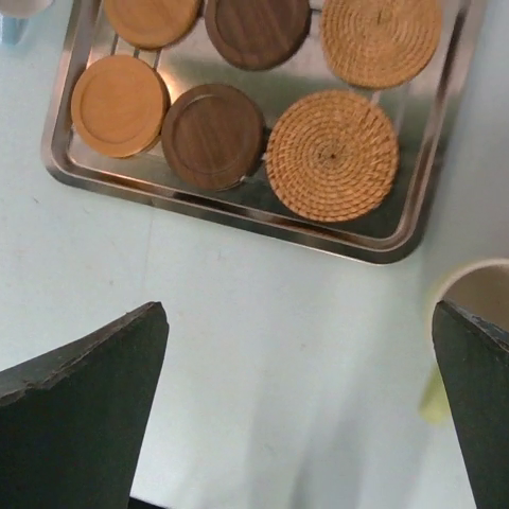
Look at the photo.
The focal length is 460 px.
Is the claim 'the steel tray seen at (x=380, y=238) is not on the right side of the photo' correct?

no

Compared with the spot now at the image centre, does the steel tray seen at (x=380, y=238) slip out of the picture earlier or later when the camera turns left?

earlier

